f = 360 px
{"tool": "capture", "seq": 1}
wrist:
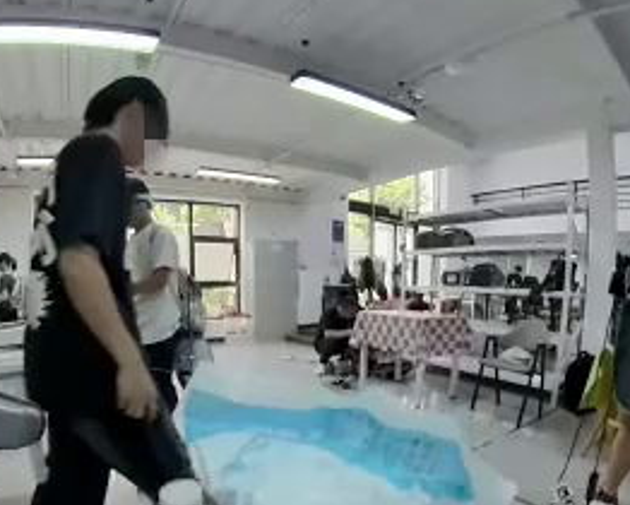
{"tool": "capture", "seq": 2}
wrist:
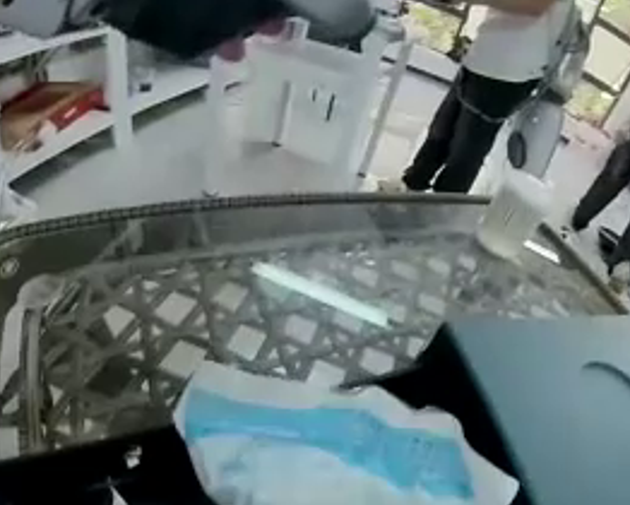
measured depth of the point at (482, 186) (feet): 7.4
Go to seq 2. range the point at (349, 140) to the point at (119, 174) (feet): 3.2
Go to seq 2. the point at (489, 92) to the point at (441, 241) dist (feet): 4.0
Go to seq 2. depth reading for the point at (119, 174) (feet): 4.9
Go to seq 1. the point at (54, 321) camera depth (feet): 2.2
